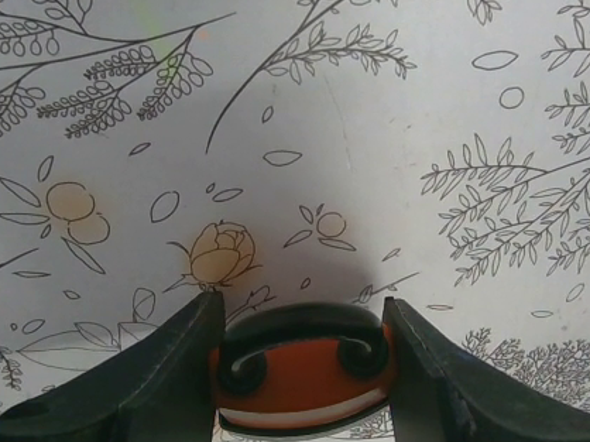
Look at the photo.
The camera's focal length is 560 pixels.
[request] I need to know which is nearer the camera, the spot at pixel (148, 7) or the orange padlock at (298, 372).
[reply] The spot at pixel (148, 7).
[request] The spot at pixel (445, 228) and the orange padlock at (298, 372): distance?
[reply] 56 millimetres.
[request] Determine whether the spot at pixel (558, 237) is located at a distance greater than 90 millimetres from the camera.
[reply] Yes.
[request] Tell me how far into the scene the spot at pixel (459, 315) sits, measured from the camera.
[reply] 168 millimetres.
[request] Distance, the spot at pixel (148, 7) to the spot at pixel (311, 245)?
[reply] 68 millimetres.
